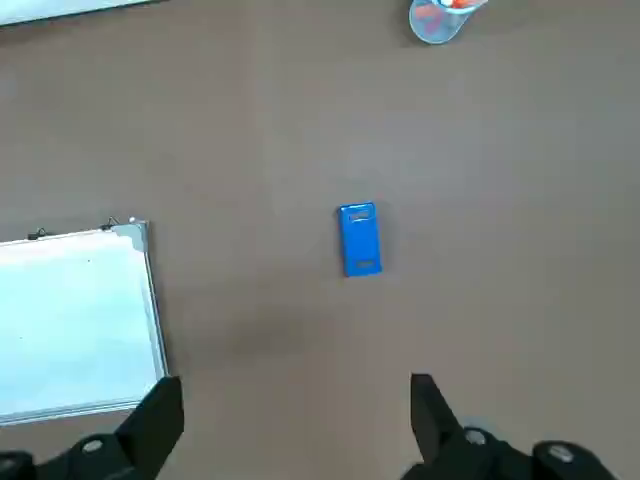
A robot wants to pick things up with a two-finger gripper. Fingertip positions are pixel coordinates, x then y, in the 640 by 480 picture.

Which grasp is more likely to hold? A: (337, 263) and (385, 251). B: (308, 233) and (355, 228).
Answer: A

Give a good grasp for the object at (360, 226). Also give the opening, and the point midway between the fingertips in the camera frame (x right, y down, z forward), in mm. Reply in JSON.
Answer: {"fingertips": [[335, 241], [382, 235]], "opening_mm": 74, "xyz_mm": [59, -5, 605]}

